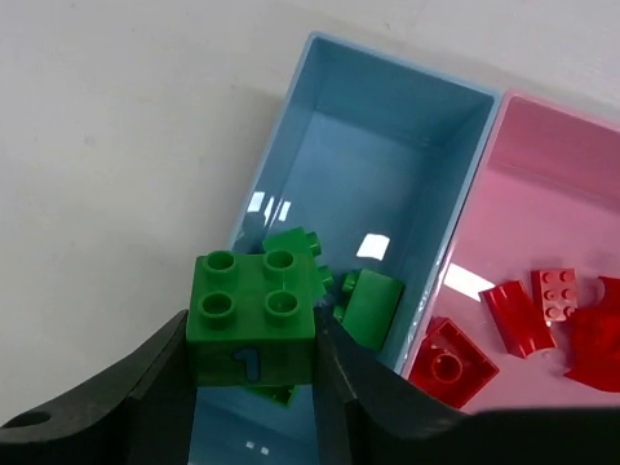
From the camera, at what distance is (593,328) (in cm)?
22.7

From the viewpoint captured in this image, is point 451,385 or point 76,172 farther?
point 76,172

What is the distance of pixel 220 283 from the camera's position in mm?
137

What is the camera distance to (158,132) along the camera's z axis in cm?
26.3

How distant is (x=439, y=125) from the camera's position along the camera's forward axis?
0.227 metres

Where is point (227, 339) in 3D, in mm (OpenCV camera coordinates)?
(-20, 26, 122)

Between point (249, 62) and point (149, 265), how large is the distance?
0.384 feet

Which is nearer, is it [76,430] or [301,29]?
[76,430]

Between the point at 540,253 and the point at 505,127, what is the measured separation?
71 millimetres

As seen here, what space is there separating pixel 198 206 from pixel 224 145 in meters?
0.034

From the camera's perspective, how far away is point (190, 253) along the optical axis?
255mm

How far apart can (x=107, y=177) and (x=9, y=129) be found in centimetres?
6.2

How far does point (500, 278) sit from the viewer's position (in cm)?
24.8

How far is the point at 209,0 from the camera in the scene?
0.889ft

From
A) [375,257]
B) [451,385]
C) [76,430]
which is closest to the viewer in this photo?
[76,430]

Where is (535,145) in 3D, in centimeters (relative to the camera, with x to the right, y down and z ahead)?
(9.3, -3.6, 22.0)

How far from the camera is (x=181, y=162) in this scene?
0.856ft

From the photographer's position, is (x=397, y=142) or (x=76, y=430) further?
(x=397, y=142)

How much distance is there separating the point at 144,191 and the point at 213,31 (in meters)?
0.092

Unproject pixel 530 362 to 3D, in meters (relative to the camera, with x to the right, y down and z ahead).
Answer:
(0.103, 0.061, 0.244)

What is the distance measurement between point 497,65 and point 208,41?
14.8cm

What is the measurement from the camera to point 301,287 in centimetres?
13.7

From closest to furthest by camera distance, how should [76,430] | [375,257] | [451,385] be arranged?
1. [76,430]
2. [451,385]
3. [375,257]
